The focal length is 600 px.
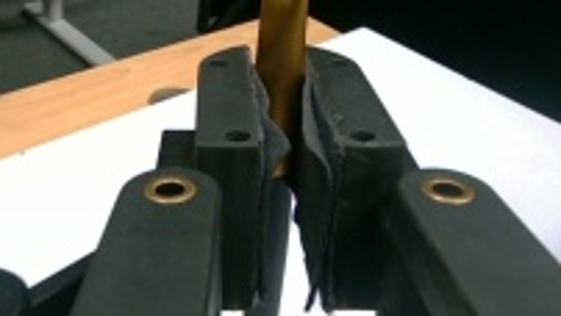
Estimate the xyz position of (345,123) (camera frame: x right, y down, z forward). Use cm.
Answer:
(0.9, -0.5, 9.0)

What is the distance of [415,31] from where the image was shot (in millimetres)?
1141

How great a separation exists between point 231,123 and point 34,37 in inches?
75.87

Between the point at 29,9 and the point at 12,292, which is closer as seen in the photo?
the point at 12,292

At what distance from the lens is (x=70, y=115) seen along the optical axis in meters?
0.47

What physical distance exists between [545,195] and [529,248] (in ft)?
1.44

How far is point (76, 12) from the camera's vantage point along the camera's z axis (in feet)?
6.59

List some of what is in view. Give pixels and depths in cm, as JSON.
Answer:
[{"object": "thin brush", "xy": [281, 1], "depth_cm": 10.9}]

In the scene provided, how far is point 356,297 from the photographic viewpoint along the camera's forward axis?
0.312ft

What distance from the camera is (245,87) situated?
103 mm

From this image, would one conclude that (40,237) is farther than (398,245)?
Yes

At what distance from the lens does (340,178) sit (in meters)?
0.09

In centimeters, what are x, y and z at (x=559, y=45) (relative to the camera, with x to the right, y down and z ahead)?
(41.1, -16.8, 91.9)

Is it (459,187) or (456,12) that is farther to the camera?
(456,12)

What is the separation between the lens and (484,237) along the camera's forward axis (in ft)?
0.23

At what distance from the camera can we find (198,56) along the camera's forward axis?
23.01 inches

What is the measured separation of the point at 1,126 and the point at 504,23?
31.95 inches

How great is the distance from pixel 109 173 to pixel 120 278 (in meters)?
0.35
